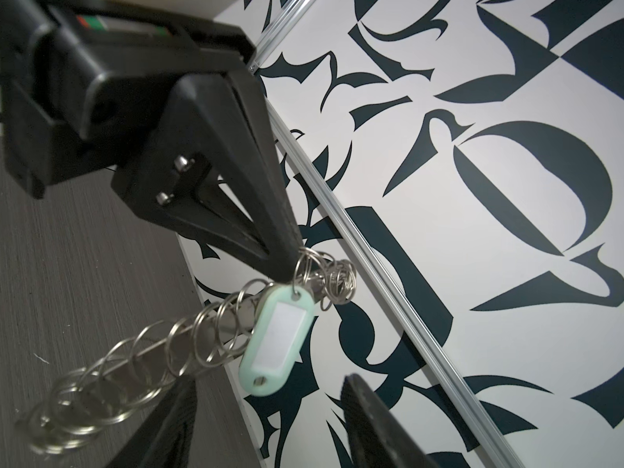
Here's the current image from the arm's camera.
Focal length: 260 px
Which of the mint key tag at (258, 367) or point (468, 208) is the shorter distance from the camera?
The mint key tag at (258, 367).
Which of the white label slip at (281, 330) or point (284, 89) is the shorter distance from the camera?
The white label slip at (281, 330).
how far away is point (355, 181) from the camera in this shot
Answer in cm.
Around 57 centimetres.
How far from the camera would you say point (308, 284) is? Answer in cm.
Around 12 centimetres.
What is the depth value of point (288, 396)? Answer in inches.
Around 22 inches.
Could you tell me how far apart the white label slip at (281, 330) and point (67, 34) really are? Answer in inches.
Around 4 inches.
